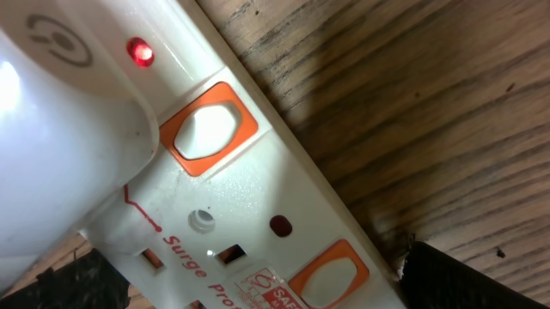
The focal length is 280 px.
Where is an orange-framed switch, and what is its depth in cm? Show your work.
Location: (206, 129)
Opposite edges: (173, 155), (242, 103)
Apparent size = sqrt((242 - 173)**2 + (155 - 103)**2) = 86 px
Real size ~ 2.2 cm
Depth = focal length * real size / apparent size = 280 * 2.2 / 86 = 7.2 cm
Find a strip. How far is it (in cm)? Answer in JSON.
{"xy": [249, 224], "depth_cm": 7.6}
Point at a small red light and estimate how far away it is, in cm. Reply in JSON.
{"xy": [140, 52], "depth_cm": 6.4}
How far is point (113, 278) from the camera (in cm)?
8.3
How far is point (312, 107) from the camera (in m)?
0.09
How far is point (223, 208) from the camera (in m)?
0.07
